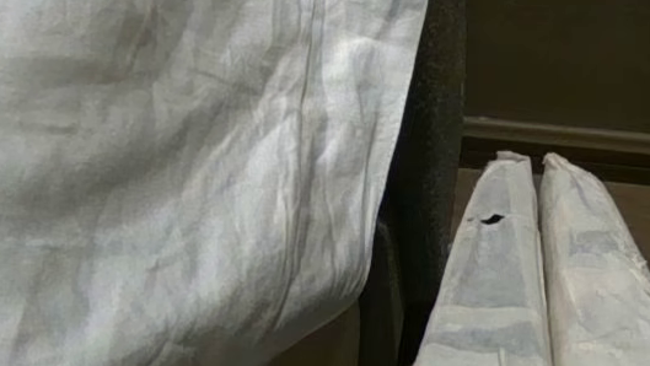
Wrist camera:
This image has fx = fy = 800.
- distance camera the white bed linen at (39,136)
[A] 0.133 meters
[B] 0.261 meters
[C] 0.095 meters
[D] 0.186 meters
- [D]
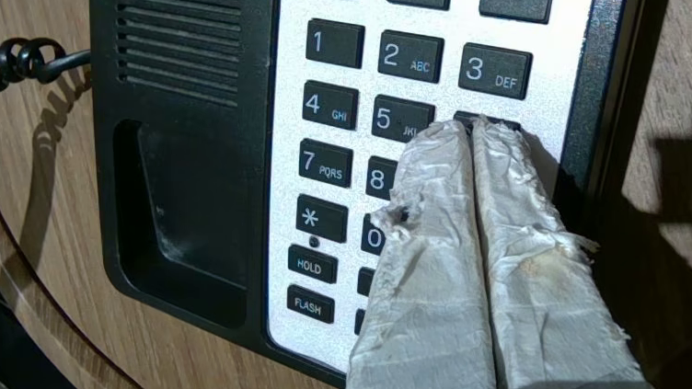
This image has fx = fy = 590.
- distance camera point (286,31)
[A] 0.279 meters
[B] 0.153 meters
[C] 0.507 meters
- [B]
